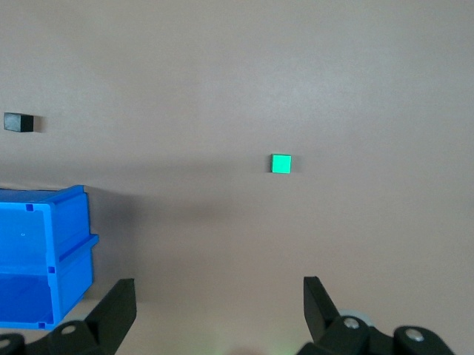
How wide is the green cube at (x=280, y=160), so I know how far to open the claw, in centimeters? Just the number.
3.7
